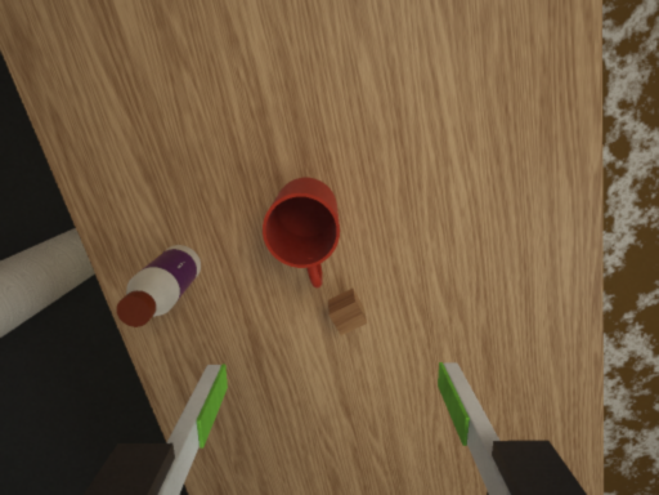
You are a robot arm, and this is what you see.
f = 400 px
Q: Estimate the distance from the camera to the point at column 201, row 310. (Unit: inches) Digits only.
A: 19.2
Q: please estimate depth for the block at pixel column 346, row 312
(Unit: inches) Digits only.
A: 17.6
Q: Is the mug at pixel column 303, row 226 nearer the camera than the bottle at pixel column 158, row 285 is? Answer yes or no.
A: No.
